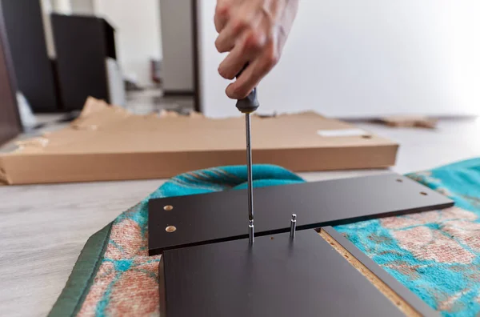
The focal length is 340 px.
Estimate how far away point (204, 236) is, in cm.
52.5
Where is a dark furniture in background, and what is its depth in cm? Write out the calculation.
Location: (82, 58)
Edge pixels: (82, 16), (82, 106)
Size in the image = 106 - 16 = 90 px
Real size ~ 58.8 cm
Distance = focal length * real size / size in the image = 340 * 58.8 / 90 = 222.1 cm
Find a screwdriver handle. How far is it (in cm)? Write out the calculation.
Location: (248, 100)
Edge pixels: (245, 64), (249, 113)
Size in the image = sqrt((249 - 245)**2 + (113 - 64)**2) = 49 px
Real size ~ 6.1 cm
Distance = focal length * real size / size in the image = 340 * 6.1 / 49 = 42.3 cm
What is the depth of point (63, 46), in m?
2.18
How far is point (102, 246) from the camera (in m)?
0.52
